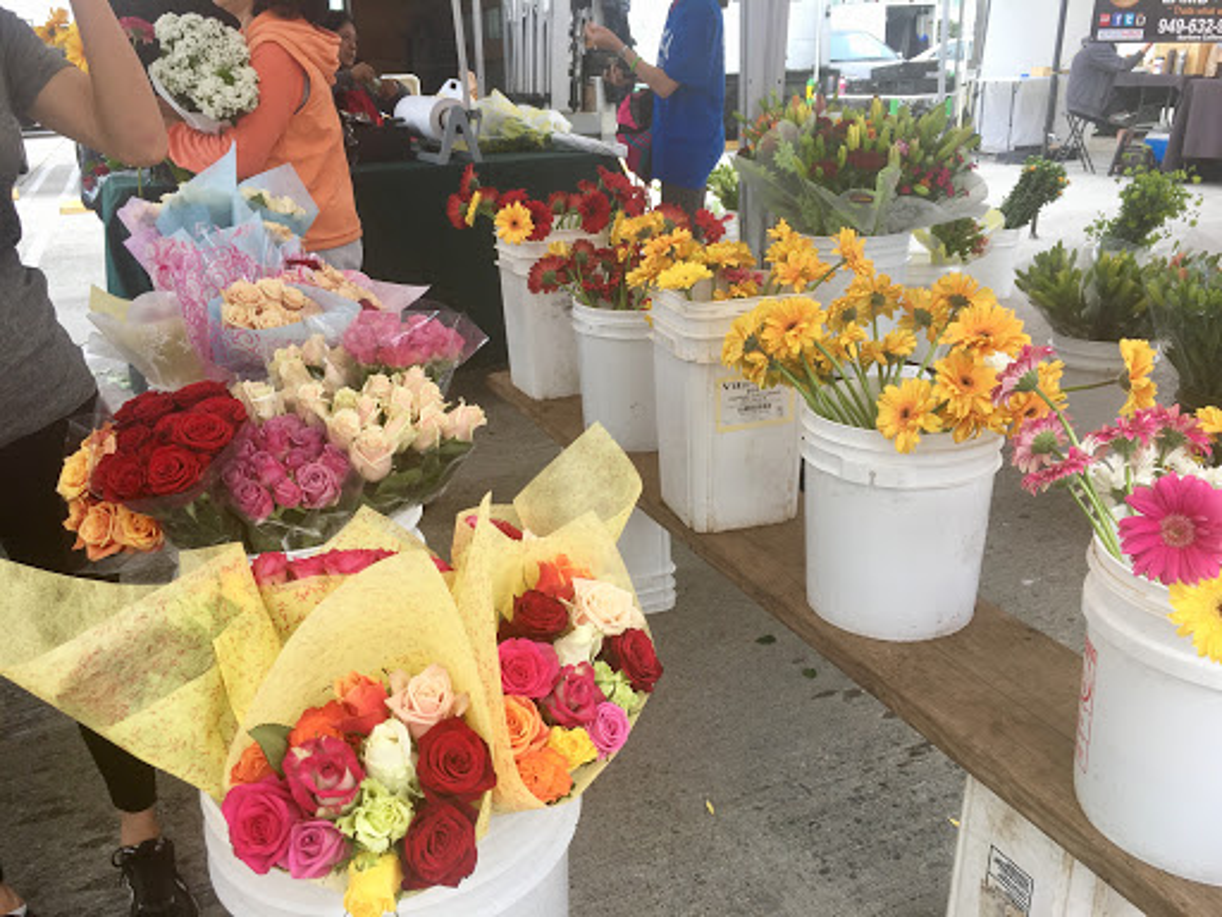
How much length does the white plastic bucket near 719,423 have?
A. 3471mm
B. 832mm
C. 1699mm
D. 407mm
D
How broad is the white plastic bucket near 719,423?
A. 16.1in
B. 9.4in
B
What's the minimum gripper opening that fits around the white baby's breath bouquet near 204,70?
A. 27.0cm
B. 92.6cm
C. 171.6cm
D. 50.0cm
A
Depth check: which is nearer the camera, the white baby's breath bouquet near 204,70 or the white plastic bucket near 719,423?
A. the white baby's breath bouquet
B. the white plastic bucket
B
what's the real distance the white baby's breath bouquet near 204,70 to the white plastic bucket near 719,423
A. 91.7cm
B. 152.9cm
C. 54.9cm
B
